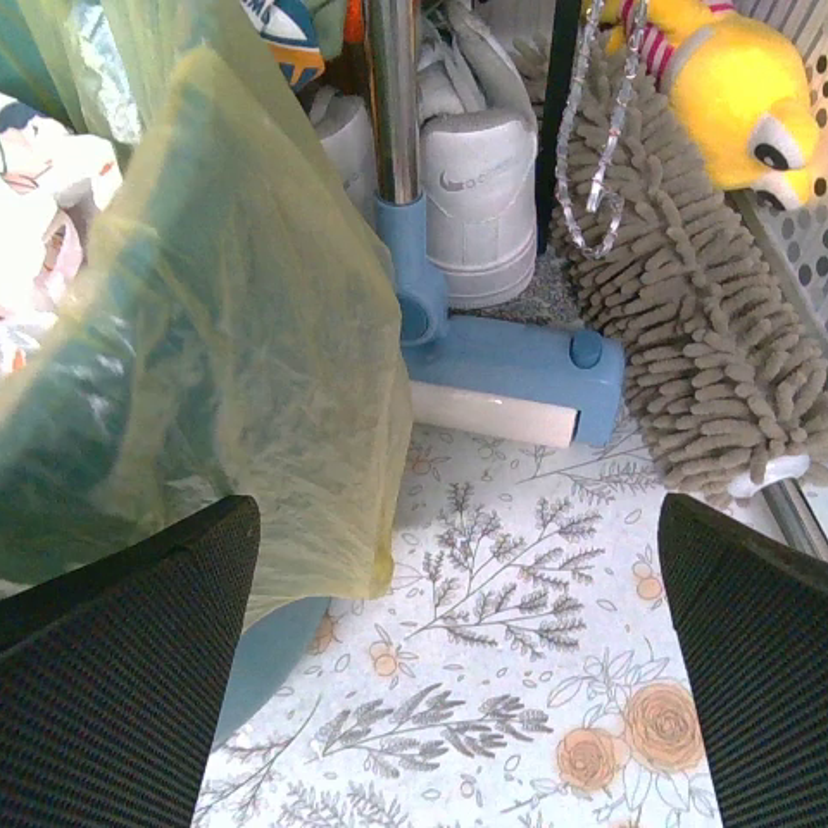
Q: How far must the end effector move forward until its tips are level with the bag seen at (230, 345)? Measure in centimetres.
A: 1.9 cm
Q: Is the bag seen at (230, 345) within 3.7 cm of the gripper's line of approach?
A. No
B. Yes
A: A
